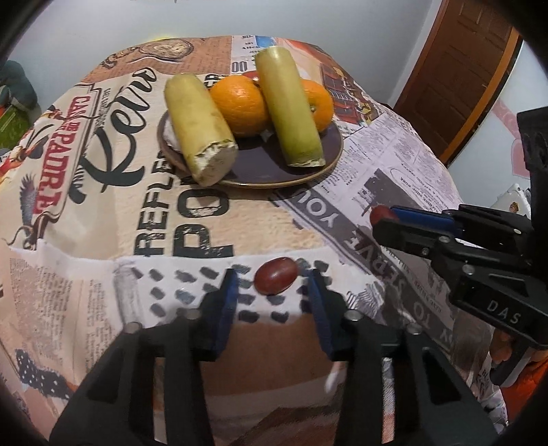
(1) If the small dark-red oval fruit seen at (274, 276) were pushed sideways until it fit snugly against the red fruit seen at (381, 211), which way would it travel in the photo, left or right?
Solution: right
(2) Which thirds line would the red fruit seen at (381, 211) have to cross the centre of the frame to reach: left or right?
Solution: left
